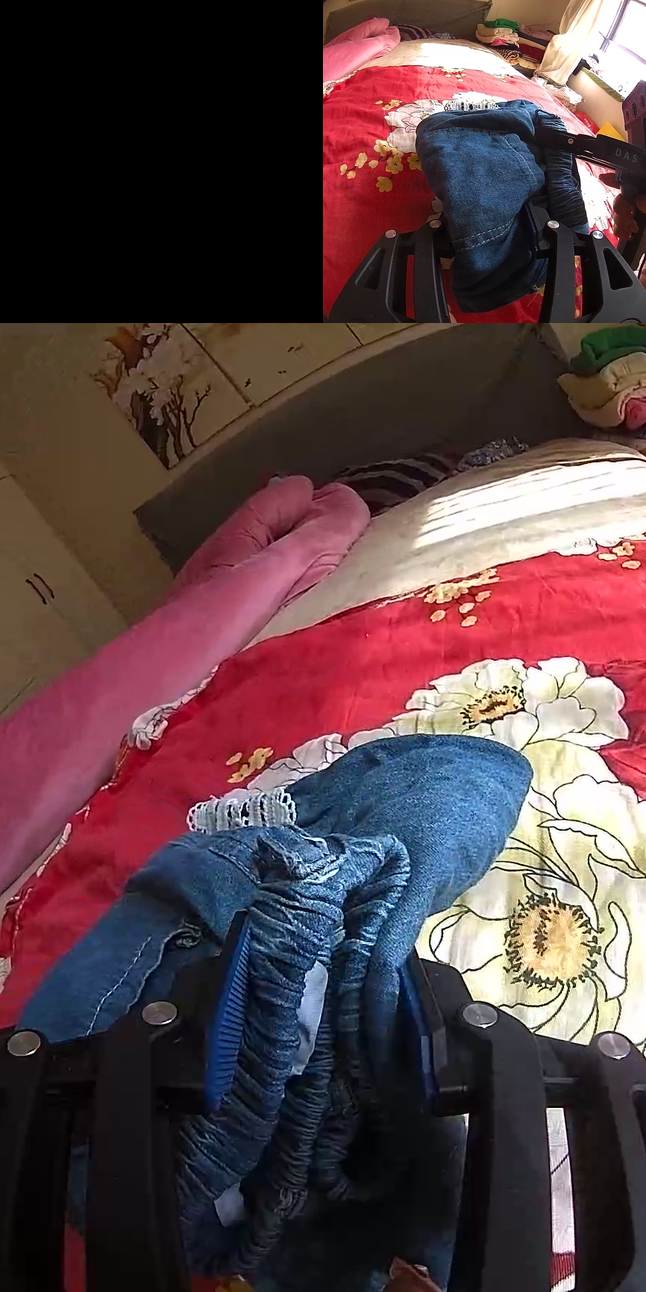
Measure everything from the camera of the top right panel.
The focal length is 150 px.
Q: Which sits closer to the camera, pixel 410,71 or pixel 368,189, in this frame?
A: Pixel 368,189
Q: I'm wondering how far pixel 410,71 is from the blue denim pants at 483,174.
A: 45.7 centimetres
Q: What's the camera depth reading for pixel 407,172?
A: 17.5 centimetres
Q: Looking at this photo, is the blue denim pants at 483,174 farther from the camera than pixel 522,117?
A: Nope
Q: What is the distance between the camera and pixel 519,159?
A: 11.0 centimetres
Q: What depth does the camera see pixel 553,48 at?
A: 123.2 centimetres
